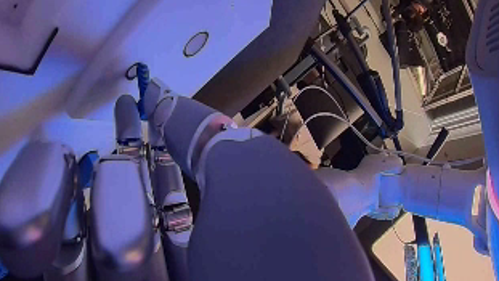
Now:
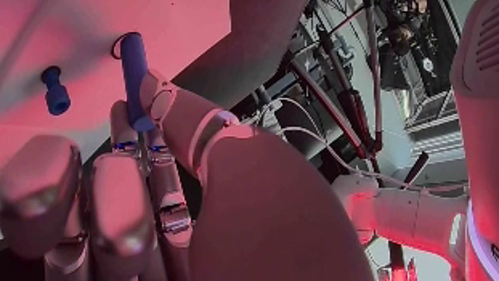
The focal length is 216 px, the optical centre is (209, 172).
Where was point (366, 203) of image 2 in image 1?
[392, 180]
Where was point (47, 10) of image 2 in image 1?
[143, 10]
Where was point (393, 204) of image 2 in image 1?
[418, 180]
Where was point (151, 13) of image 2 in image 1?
[217, 14]
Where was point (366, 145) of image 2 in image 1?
[387, 124]
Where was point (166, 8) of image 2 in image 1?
[227, 10]
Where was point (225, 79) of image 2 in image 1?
[256, 70]
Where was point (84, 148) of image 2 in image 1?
hidden
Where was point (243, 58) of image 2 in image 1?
[273, 49]
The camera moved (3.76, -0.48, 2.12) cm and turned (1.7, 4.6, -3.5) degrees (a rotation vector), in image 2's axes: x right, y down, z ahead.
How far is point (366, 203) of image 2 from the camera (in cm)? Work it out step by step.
Match in image 1: (392, 180)
Lens distortion: too large to triangulate
Depth: about 37.4 cm
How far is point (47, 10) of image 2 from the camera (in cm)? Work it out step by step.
Match in image 1: (143, 10)
Lens distortion: too large to triangulate
Depth: about 7.1 cm
